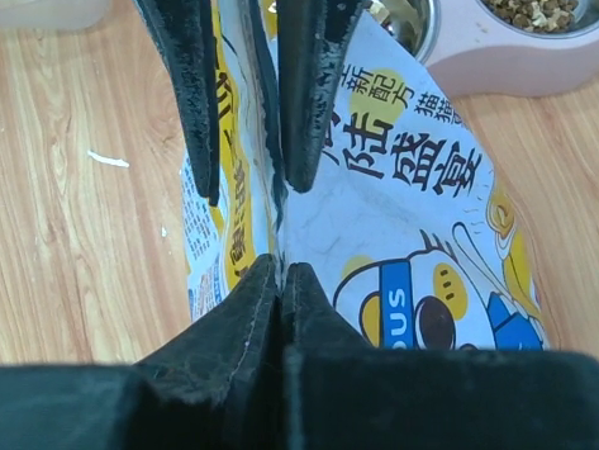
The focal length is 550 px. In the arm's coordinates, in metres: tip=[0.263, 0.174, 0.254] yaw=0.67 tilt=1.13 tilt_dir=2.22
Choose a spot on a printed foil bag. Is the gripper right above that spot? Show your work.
Printed foil bag: pixel (403, 228)
Spot straight below the gripper: (282, 317)
Offset right in the picture ~ 0.046 m
Offset up in the picture ~ 0.025 m
Picture right, in the arm's axes = (cos(yaw), sin(yaw)) = (cos(0.67), sin(0.67)) = (0.784, 0.621)
Picture up, in the arm's axes = (-sin(yaw), cos(yaw)) = (-0.621, 0.784)
Move = offset right * picture right + offset up * picture up = 0.046 * (0.784, 0.621) + 0.025 * (-0.621, 0.784) = (0.021, 0.048) m
New position = tip + move = (0.263, 0.174) + (0.021, 0.048) = (0.284, 0.222) m
Length of the move = sqrt(0.021**2 + 0.048**2) = 0.052 m
Lined up (within 0.02 m)? 0.052 >= 0.02, so no
